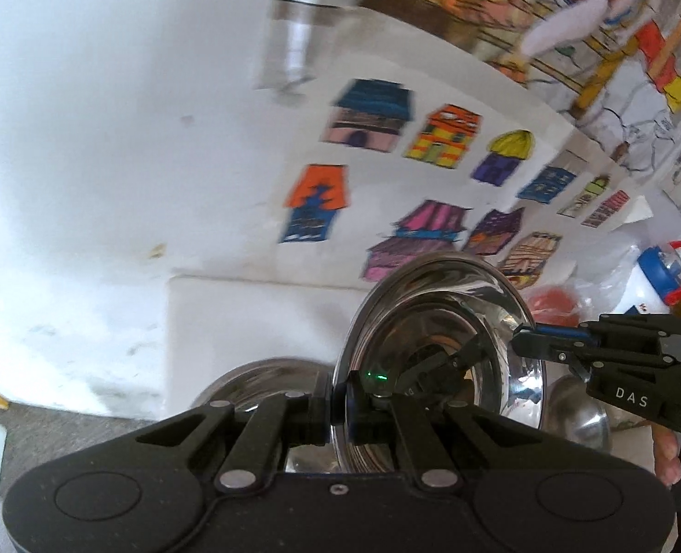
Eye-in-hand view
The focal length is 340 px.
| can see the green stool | No |
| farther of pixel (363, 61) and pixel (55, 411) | Pixel (55, 411) |
